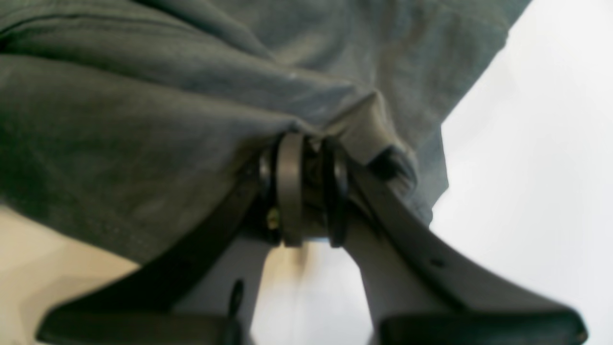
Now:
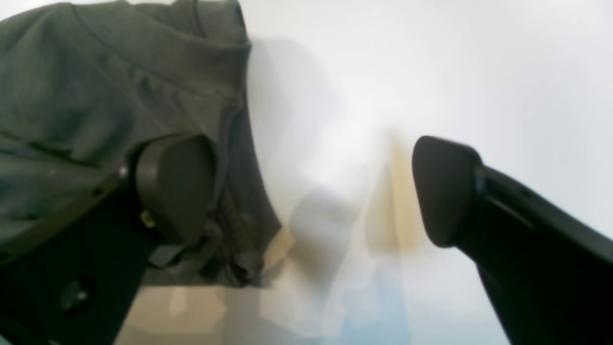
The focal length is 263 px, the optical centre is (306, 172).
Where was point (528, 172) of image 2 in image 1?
[574, 195]
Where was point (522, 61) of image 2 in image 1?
[594, 90]
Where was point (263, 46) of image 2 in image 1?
out of view
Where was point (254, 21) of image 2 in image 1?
out of view
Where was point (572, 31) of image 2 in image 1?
out of view
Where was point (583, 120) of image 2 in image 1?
out of view
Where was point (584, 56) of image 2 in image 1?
out of view
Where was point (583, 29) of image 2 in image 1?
out of view
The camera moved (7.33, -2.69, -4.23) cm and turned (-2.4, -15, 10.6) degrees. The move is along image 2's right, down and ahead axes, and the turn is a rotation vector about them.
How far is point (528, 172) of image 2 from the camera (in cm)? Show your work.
In image 1: (574, 195)
Lens distortion: small
Without the rotation = (574, 195) rotated by (2.4, 15, -10.6) degrees = (770, 112)
Shift in x = 770 - 528 = 242 px
Pixels from centre = 770 - 306 = 464 px
Depth = (focal length * move right - pixels from centre * move ahead) / shift = (263 * 7.33 - 464 * (-4.23)) / 242 = (1927.79 - (-1962.72)) / 242 = 3890.51 / 242 = 16.1 cm
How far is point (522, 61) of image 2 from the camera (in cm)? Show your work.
In image 1: (594, 90)
Lens distortion: too large to triangulate
Depth ~ 14.5 cm
